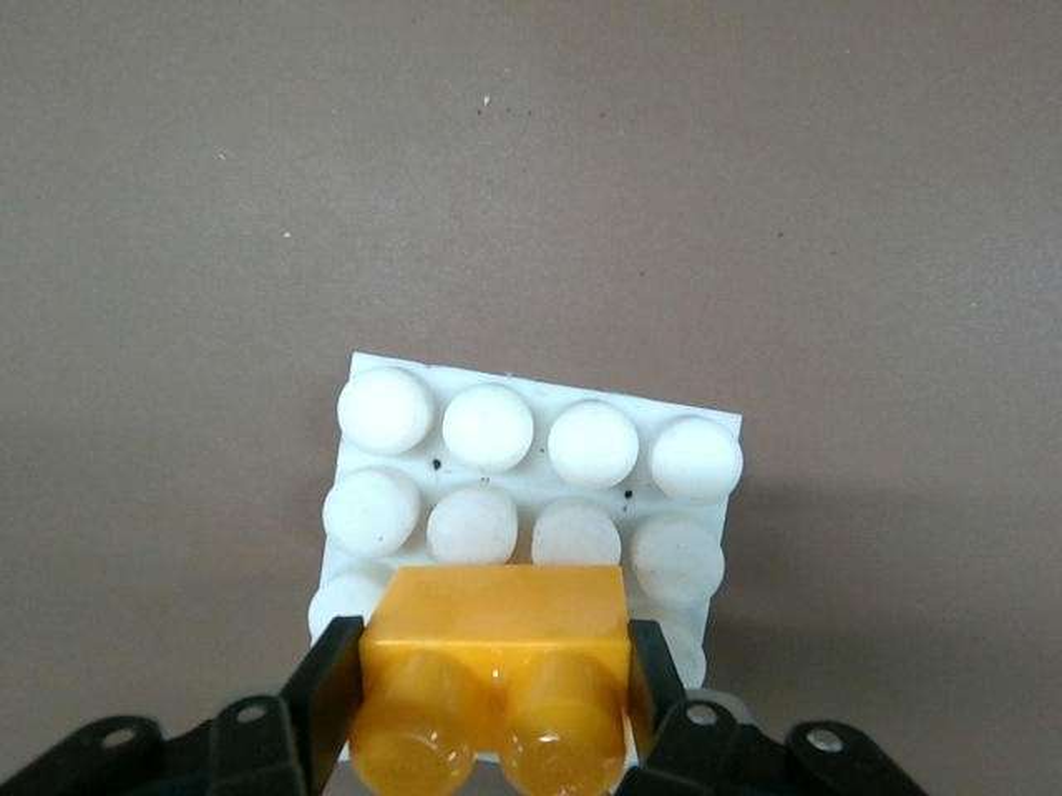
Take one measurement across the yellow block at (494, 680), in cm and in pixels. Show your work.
Actual span: about 5.7 cm
Edge pixels: (364, 680), (626, 680)
Span in pixels = 626 - 364 = 262 px
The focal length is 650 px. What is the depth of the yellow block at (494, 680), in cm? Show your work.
Depth = focal length * actual span / span in pixels = 650 * 5.7 / 262 = 14.1 cm
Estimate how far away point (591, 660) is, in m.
0.14
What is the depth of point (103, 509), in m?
0.21
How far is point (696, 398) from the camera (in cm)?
21.1
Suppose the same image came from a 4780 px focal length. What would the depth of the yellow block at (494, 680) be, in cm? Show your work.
Depth = focal length * actual span / span in pixels = 4780 * 5.7 / 262 = 104.0 cm
